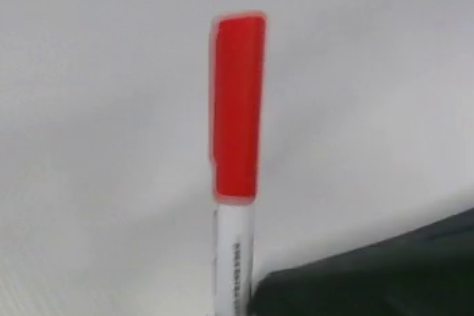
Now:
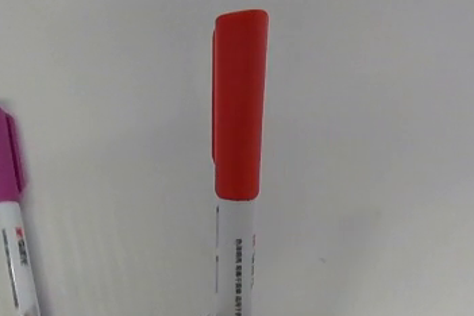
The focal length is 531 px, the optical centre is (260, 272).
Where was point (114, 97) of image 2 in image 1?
out of view
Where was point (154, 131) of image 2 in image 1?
out of view
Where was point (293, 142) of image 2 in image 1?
[82, 49]
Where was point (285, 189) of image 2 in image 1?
[82, 80]
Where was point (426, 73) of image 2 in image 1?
out of view
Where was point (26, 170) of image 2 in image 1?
out of view
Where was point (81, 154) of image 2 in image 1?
out of view
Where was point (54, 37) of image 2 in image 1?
out of view
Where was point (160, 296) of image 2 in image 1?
out of view
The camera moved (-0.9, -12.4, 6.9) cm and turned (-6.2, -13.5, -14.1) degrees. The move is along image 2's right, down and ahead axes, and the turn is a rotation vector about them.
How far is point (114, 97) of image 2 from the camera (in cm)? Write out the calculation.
In image 1: out of view, so can't triangulate
Estimated depth ≈ 23.0 cm
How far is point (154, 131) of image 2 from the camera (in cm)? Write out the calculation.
In image 1: out of view, so can't triangulate
Estimated depth ≈ 23.2 cm
